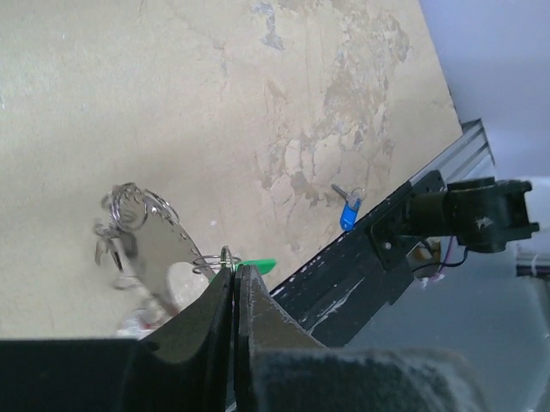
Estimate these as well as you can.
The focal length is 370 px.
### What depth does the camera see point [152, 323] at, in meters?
0.316 meters

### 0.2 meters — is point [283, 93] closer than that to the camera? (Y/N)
N

